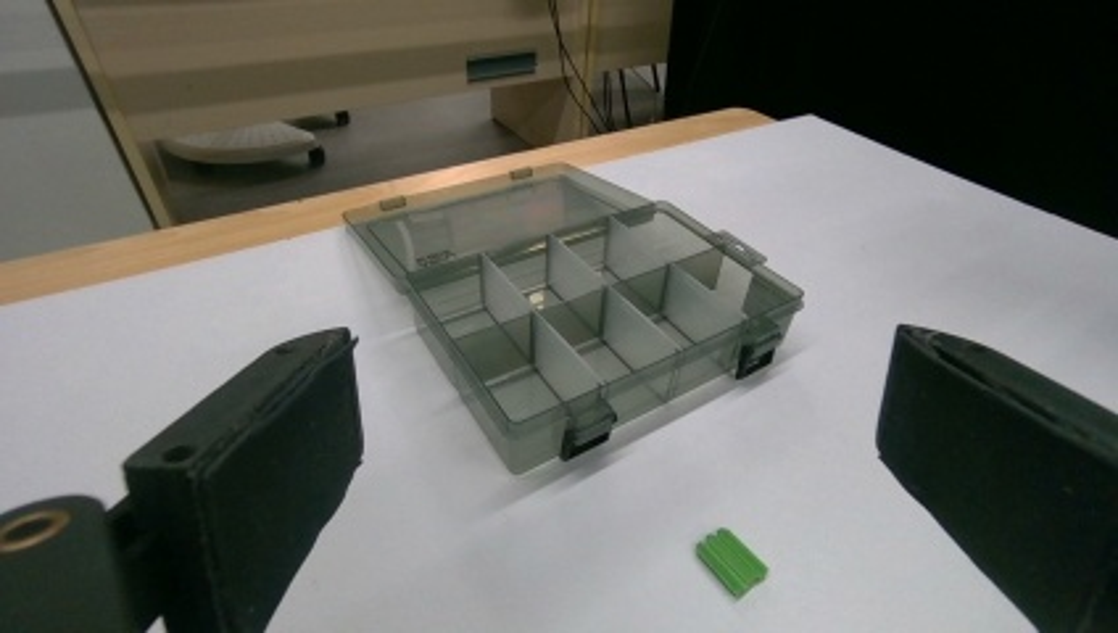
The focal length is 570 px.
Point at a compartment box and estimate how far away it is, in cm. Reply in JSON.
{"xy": [594, 323], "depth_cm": 33.8}
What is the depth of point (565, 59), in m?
1.601
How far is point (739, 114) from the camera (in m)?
0.710
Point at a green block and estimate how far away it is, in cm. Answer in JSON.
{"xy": [731, 560], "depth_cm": 24.3}
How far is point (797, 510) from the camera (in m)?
0.267
